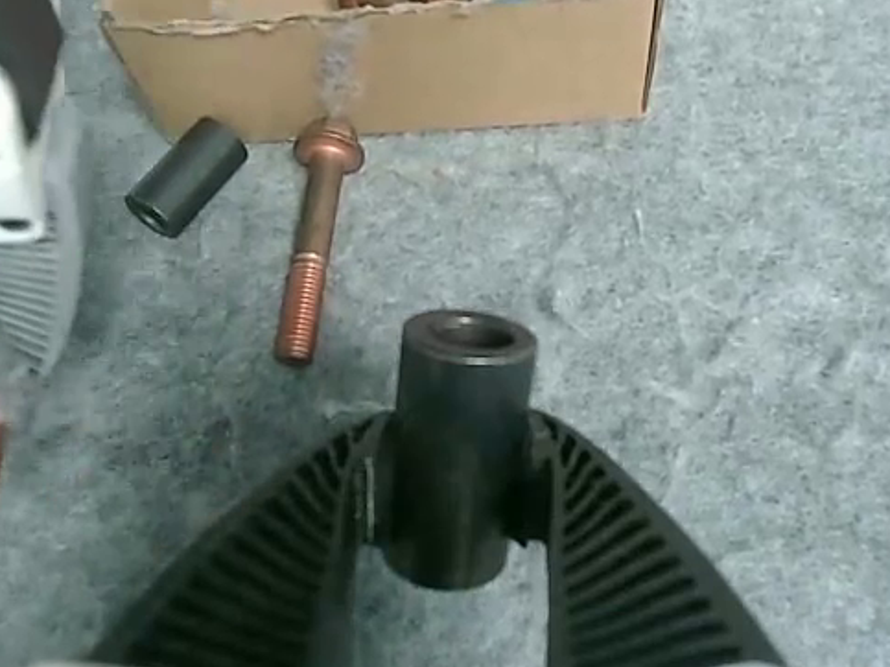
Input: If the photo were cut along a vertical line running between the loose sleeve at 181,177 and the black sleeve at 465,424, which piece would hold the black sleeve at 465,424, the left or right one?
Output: right
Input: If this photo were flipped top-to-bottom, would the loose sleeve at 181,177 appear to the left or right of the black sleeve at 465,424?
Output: left
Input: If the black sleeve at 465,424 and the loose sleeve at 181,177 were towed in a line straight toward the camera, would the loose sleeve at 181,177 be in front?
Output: no
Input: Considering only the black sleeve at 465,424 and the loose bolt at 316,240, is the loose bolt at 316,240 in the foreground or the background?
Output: the background
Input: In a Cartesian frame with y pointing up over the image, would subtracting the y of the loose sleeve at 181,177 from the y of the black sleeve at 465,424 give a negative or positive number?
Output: negative
